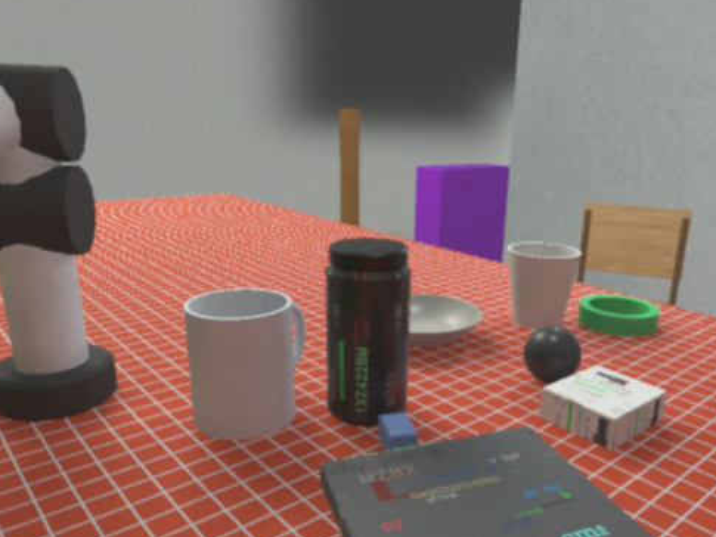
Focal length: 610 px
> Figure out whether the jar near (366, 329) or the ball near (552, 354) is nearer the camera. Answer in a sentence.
That would be the jar.
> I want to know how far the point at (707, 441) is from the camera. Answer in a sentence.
The camera is 463 mm from the point at (707, 441).
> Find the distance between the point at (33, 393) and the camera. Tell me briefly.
Depth: 508 mm.
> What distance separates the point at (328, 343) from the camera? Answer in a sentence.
I'd say 498 mm.
